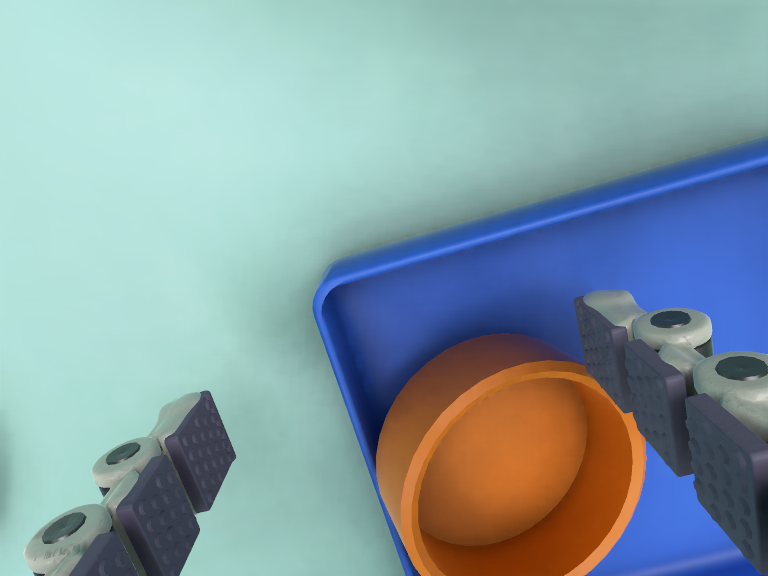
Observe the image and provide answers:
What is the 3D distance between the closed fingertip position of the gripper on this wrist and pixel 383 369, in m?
0.05

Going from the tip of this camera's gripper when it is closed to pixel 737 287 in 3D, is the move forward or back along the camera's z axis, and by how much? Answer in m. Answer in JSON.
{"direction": "forward", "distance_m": 0.038}

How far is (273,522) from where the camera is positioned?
0.22 meters

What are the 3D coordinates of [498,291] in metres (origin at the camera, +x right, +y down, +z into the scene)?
(0.038, 0.001, 0.185)

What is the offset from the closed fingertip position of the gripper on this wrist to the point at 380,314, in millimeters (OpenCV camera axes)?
(-5, -19, 40)

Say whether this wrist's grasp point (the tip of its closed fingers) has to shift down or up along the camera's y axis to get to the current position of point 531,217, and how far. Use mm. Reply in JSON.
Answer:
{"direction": "up", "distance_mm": 47}

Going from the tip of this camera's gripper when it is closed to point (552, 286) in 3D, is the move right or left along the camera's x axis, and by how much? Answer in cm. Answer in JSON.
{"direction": "right", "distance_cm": 5.2}

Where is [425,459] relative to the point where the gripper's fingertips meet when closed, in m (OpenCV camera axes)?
(0.008, 0.018, 0.003)

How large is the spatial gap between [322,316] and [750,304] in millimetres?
141

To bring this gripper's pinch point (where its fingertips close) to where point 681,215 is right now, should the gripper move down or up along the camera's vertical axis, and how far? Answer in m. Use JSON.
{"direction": "up", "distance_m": 0.050}

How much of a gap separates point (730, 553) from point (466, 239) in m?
0.17

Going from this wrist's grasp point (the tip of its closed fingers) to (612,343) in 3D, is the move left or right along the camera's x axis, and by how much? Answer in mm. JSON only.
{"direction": "right", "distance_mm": 47}

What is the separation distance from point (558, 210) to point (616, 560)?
0.484ft

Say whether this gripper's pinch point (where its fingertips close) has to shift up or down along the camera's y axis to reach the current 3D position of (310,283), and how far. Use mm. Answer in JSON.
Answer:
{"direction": "up", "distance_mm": 29}

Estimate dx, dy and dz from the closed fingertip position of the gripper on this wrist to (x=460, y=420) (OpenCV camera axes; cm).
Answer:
(2.1, 1.5, 3.3)

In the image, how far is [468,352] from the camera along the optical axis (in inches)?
6.66

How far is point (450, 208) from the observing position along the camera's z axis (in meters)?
0.18

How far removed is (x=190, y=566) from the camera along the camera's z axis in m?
0.22

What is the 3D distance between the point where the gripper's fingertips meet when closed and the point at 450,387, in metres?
0.02

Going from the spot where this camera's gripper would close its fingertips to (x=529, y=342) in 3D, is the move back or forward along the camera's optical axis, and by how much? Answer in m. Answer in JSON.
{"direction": "forward", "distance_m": 0.026}
